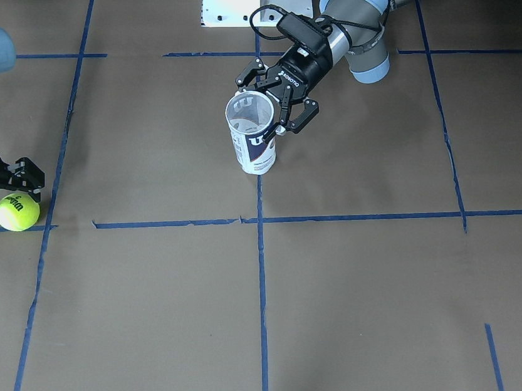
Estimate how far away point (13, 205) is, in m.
0.759
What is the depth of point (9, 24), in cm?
99.6
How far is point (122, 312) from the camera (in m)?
0.755
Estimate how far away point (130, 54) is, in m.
0.977
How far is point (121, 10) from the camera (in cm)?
102.8
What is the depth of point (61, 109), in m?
0.918
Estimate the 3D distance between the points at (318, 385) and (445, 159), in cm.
50.8
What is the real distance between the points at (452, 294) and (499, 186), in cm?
25.2
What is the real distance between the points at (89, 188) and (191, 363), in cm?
38.3
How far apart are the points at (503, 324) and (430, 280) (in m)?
0.143
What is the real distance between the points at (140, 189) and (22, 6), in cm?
56.8
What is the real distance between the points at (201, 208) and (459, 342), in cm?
52.6
